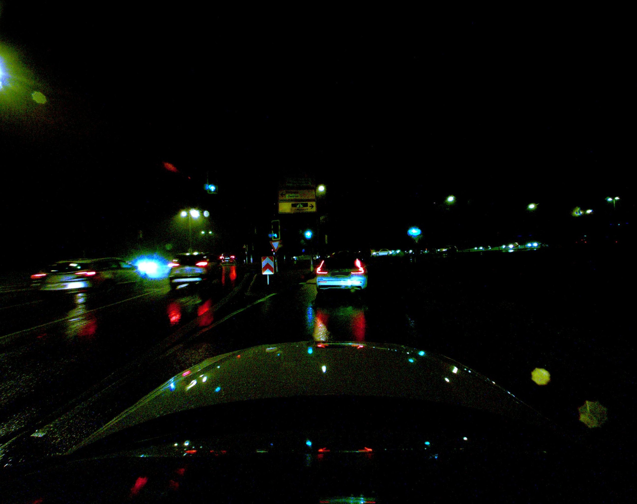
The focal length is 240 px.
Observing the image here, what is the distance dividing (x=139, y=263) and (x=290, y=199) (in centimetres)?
869

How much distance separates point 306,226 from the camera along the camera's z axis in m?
37.9

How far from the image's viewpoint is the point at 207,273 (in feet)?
32.9

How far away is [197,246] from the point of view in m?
9.92

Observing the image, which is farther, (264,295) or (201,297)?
(201,297)

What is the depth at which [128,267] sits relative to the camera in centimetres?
1034

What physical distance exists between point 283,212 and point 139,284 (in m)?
8.43

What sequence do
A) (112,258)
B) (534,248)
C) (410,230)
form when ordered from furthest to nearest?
(534,248)
(410,230)
(112,258)

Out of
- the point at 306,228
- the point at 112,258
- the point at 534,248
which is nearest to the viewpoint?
the point at 112,258

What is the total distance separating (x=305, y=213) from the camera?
18.0 m

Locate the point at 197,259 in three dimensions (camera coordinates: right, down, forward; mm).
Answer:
(-5173, 357, 9835)

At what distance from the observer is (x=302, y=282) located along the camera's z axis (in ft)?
37.9

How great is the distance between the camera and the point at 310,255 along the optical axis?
133ft

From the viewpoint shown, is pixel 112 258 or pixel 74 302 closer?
pixel 74 302

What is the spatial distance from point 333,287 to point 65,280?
338 inches

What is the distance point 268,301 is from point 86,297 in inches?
251

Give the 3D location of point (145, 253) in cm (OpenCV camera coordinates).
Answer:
(-782, 11, 1047)

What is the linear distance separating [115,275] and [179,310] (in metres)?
2.84

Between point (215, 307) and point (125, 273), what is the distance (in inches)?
249

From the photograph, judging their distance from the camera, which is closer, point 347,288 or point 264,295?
point 347,288

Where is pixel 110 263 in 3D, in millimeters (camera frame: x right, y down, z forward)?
(-8409, 494, 9445)

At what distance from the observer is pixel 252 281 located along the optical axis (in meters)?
12.3

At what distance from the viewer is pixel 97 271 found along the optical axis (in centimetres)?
850
